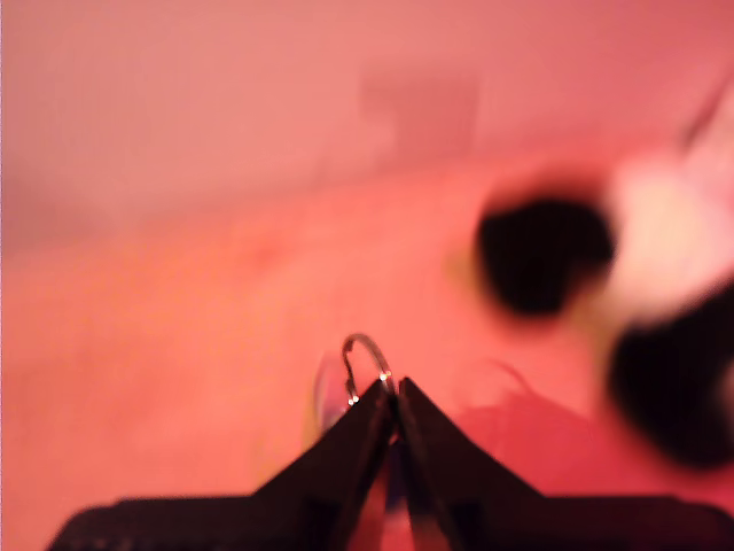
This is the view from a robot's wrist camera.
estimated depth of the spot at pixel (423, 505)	93 mm
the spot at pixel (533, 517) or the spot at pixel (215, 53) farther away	The spot at pixel (215, 53)
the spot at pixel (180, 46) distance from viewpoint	332 mm
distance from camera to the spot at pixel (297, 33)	342 mm
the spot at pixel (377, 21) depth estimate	348 mm
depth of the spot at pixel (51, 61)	321 mm
